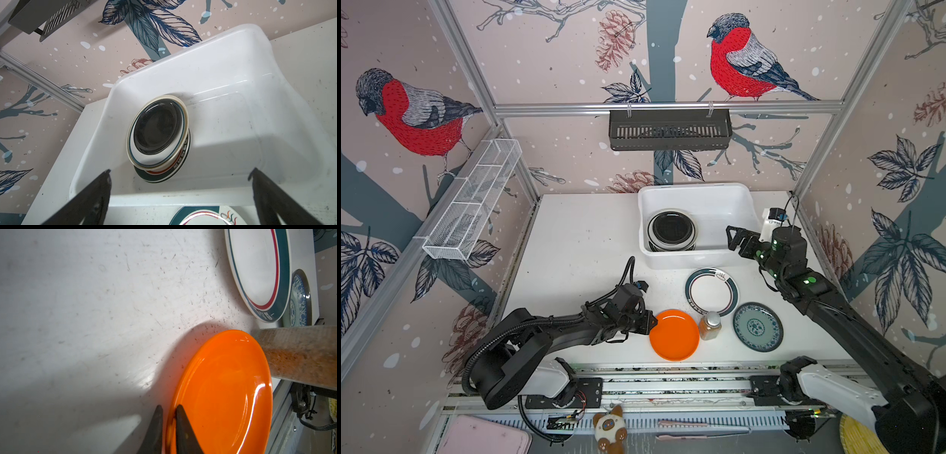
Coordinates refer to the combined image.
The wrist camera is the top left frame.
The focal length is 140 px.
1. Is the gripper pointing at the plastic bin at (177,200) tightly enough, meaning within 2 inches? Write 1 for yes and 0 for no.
0
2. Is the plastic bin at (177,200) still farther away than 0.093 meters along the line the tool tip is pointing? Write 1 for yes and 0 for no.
0
